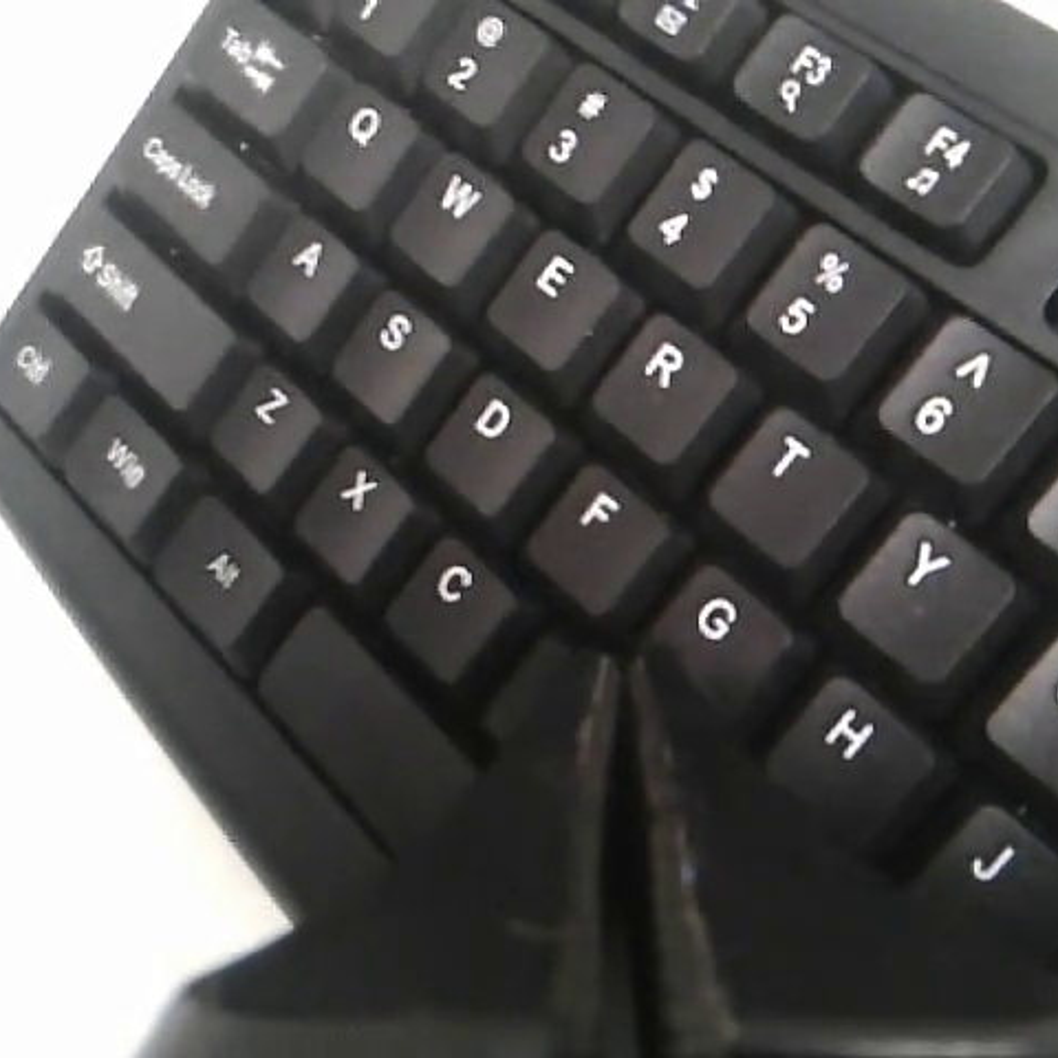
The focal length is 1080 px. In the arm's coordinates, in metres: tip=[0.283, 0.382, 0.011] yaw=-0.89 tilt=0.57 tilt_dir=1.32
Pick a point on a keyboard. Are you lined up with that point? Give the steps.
Keyboard: pixel (466, 340)
Spot straight below the gripper: (641, 781)
Gap right in the image: about -0.027 m
Gap up in the image: about 0.054 m
Image right, in the arm's axes = (cos(yaw), sin(yaw)) = (cos(-0.89), sin(-0.89)) = (0.629, -0.777)
Image up, in the arm's axes = (-sin(yaw), cos(yaw)) = (0.777, 0.629)
Move = gap right * image right + gap up * image up = -0.027 * (0.629, -0.777) + 0.054 * (0.777, 0.629) = (0.025, 0.055) m
Target = tip + move = (0.283, 0.382) + (0.025, 0.055) = (0.308, 0.437) m
Distance to move = sqrt(0.025^2 + 0.055^2) = 0.060 m
Lined up (within 0.02 m)? 0.060 >= 0.02, so no
